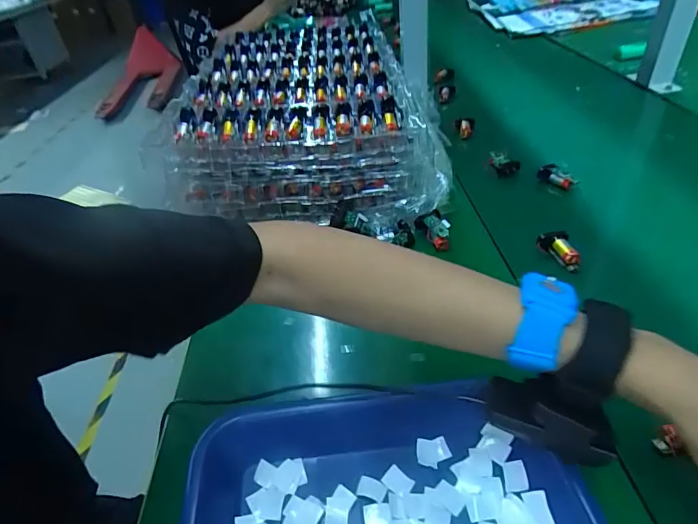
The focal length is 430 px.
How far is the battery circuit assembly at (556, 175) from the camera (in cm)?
58.8
